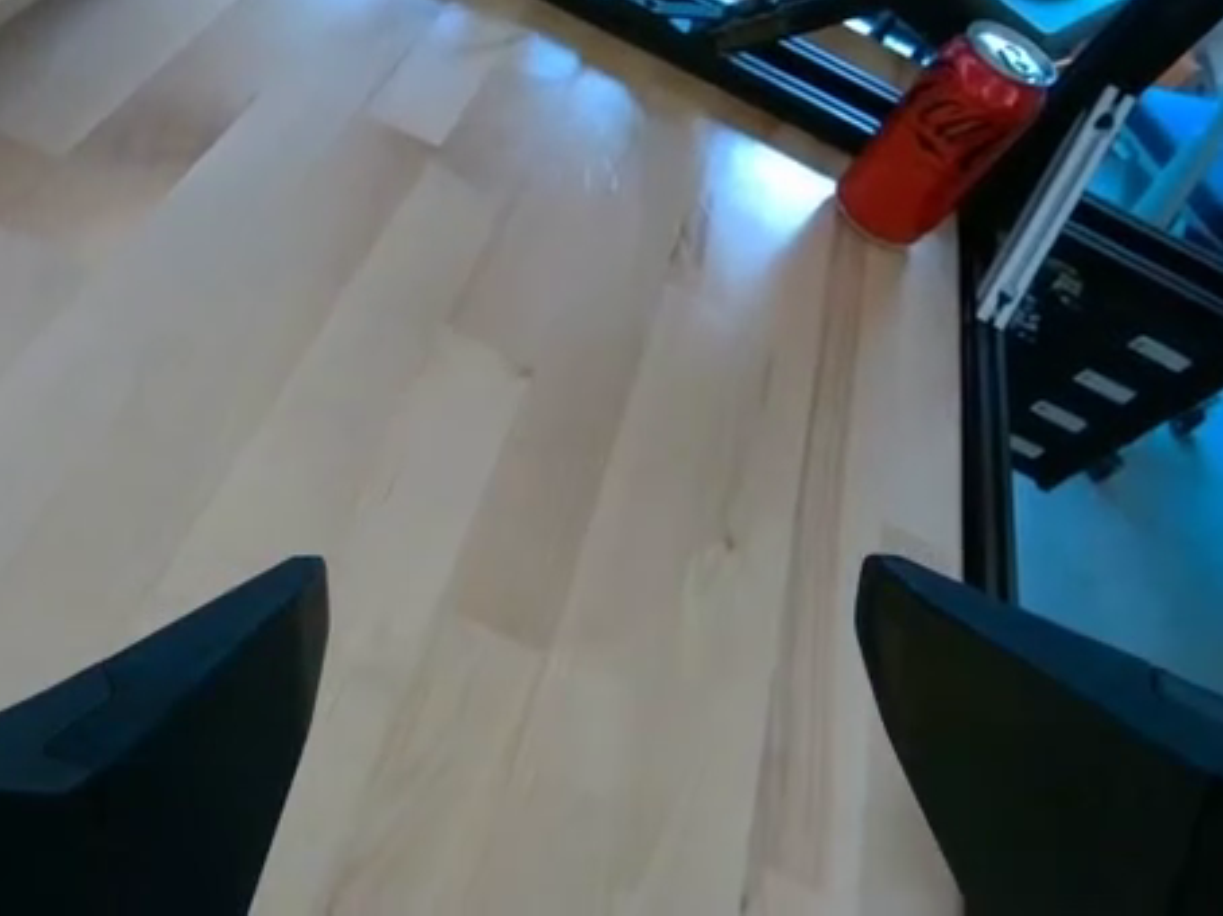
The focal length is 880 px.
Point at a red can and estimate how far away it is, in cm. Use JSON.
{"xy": [965, 111], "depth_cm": 47.1}
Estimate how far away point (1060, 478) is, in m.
0.731
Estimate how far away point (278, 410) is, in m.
0.356
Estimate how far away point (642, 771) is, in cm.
32.3
